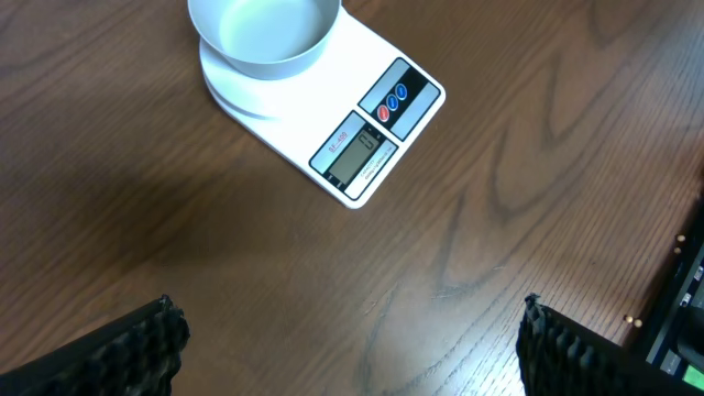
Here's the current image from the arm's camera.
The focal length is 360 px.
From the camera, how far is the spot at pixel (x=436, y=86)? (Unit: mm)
350 mm
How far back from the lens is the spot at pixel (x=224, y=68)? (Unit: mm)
313 mm
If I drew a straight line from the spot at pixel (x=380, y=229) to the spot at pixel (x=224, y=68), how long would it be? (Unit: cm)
19.9 cm
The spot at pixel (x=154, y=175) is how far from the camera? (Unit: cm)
32.9 cm
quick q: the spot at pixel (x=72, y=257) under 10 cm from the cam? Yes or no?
no
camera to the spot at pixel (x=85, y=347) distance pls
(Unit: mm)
66 mm
